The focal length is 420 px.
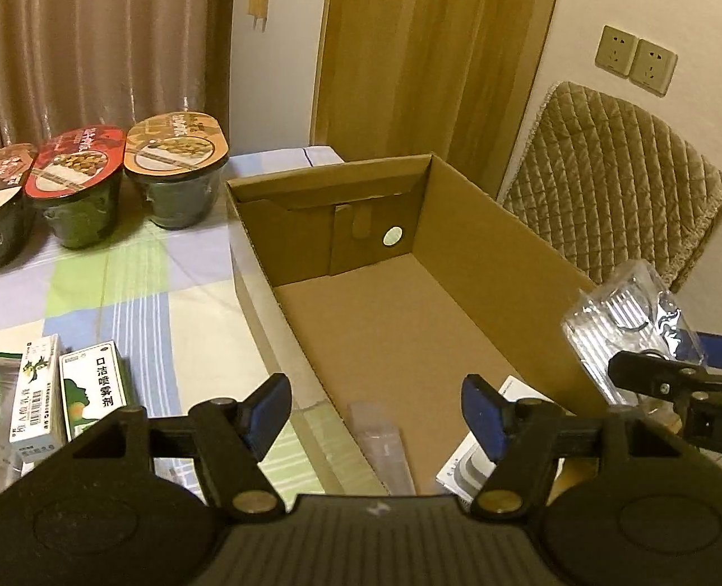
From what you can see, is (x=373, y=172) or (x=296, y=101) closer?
(x=373, y=172)

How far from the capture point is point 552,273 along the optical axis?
307 millimetres

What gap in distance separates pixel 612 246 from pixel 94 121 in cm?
155.3

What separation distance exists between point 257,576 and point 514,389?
315 mm

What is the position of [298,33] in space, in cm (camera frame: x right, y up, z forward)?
(-11.5, 45.8, 63.5)

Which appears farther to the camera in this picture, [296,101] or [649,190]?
[296,101]

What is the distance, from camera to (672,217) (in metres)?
0.534

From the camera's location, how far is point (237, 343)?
368mm

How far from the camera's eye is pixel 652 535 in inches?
1.70

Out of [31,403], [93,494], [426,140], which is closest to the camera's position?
[93,494]

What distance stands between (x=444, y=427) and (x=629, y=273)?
0.198 metres

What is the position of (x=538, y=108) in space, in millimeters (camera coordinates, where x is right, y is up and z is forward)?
(390, 406, 802)

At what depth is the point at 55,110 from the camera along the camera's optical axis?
1.015 meters

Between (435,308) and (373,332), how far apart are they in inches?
3.00

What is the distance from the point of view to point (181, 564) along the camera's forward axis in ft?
0.148

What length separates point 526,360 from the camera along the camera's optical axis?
0.361 m

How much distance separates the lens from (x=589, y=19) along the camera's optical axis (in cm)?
60.8

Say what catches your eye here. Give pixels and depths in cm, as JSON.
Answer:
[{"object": "open brown cardboard box", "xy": [415, 315], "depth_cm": 41.9}]
